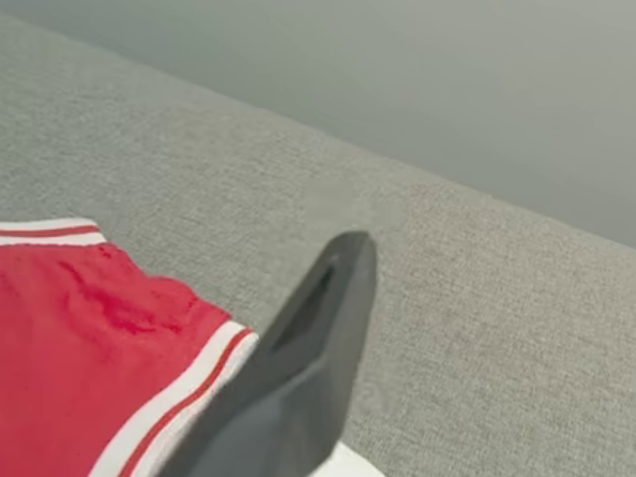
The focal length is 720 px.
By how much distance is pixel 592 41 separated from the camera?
1.681ft

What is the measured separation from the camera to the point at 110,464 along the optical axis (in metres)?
0.250

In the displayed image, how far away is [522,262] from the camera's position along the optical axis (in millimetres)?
369

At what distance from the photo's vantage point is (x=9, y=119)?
39.6 centimetres

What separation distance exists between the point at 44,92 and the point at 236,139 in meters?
0.102

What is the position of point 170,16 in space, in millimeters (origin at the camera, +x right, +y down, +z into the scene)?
(-135, -208, 708)

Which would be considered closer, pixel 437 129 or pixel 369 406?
pixel 369 406

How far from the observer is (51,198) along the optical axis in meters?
0.357

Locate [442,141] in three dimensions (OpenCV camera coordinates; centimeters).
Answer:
(11.2, -8.8, 64.4)

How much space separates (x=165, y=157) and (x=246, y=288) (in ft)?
0.326

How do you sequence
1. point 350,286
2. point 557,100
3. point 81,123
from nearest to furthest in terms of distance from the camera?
point 350,286 < point 81,123 < point 557,100

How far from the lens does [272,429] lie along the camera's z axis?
81mm

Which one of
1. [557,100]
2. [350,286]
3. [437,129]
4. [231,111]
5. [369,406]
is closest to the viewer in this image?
[350,286]

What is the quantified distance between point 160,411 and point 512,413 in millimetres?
135

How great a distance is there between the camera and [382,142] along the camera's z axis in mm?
677

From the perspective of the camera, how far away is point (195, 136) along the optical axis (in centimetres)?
41.1

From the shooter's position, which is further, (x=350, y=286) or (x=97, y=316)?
(x=97, y=316)

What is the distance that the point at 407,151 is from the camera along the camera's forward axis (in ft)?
2.199

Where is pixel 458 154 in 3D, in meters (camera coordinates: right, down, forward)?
(0.127, -0.076, 0.644)

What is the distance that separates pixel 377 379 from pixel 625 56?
1.158 ft

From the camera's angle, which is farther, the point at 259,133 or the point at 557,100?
the point at 557,100

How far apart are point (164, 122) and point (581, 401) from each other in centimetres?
26.6
